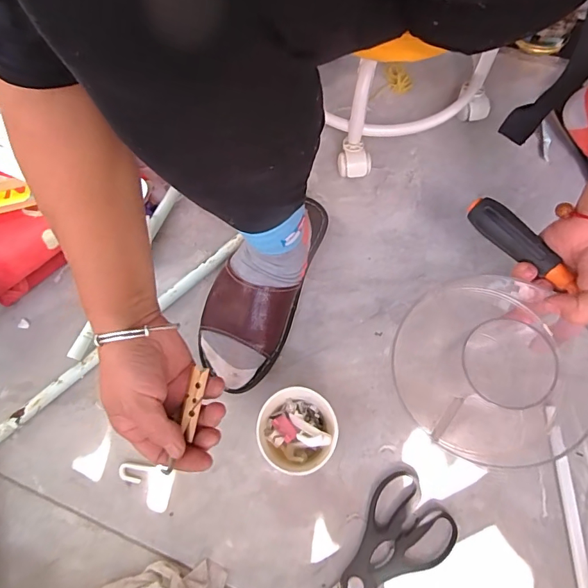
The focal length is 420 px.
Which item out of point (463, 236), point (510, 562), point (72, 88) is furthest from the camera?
point (463, 236)

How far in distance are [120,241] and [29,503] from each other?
0.329 metres

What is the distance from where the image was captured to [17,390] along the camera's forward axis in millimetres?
493

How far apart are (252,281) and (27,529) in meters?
0.345

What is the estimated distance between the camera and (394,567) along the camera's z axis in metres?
0.426

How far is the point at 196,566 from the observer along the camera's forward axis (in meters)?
0.431

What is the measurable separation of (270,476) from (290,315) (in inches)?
6.78

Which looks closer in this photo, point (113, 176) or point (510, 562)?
point (113, 176)

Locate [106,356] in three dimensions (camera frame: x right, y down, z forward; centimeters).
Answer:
(-14.2, 4.6, 31.9)

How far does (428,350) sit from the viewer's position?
1.674ft

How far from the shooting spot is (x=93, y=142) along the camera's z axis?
0.294 m

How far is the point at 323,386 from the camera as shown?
0.491m

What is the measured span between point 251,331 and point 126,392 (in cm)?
18.4

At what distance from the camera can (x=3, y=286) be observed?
0.472 m

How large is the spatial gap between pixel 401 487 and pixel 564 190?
43.9 cm

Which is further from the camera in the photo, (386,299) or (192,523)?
(386,299)

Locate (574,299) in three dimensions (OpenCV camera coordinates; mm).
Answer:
(231, 3, 360)

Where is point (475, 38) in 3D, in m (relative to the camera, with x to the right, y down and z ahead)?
(0.149, -0.211, 0.340)

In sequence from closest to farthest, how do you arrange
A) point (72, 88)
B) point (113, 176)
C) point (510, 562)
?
point (72, 88), point (113, 176), point (510, 562)

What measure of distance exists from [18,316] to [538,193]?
0.696m

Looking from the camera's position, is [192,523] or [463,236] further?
[463,236]

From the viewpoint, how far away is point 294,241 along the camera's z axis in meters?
0.433

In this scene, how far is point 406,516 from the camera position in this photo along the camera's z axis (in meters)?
0.441
